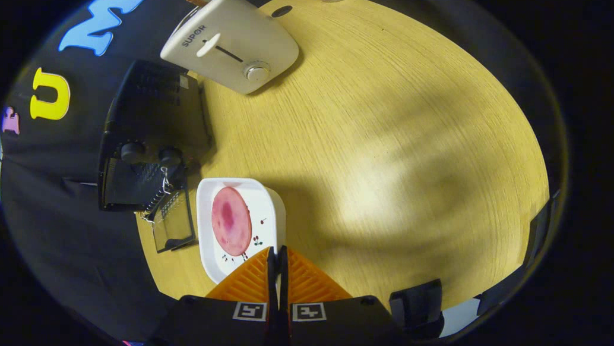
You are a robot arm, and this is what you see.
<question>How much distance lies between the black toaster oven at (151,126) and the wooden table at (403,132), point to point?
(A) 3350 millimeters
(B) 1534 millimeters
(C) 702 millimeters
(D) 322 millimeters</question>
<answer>D</answer>
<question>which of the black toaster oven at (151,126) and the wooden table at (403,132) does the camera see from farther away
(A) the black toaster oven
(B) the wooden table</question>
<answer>A</answer>
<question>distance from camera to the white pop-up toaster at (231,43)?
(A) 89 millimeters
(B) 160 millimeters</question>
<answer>B</answer>
